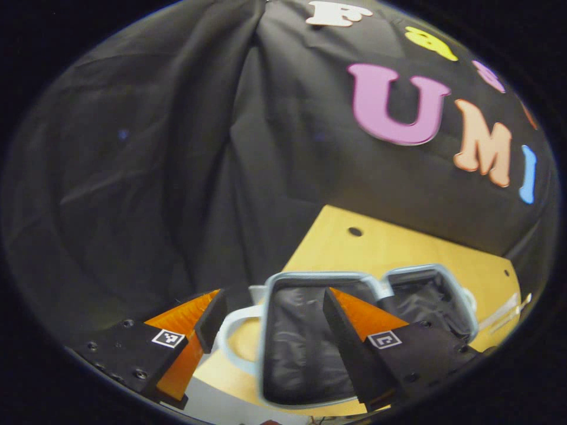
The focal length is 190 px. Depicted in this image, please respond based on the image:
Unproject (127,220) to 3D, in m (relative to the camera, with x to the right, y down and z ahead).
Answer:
(-0.424, 0.021, 0.387)

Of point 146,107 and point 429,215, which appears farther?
point 429,215

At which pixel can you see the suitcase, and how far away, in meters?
(312, 330), 0.245 meters

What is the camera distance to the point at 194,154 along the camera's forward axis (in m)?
0.512

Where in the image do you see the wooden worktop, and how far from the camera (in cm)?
(372, 248), 51.7 cm

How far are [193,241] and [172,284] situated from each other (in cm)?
20.9

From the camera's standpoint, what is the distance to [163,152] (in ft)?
1.394

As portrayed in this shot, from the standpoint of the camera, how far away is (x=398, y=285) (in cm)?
34.5

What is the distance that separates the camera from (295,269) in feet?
1.372

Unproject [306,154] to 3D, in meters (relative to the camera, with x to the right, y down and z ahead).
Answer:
(0.081, -0.230, 0.634)

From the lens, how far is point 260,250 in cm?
90.2

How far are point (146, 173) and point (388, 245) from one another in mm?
753

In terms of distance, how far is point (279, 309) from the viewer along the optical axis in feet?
0.927

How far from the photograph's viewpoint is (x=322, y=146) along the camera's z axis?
0.595 meters

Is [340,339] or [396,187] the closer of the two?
[340,339]

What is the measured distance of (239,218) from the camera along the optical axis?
0.767 meters

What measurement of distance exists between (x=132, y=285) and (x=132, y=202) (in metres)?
0.309

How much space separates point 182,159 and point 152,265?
396 mm

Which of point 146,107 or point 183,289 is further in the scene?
point 183,289
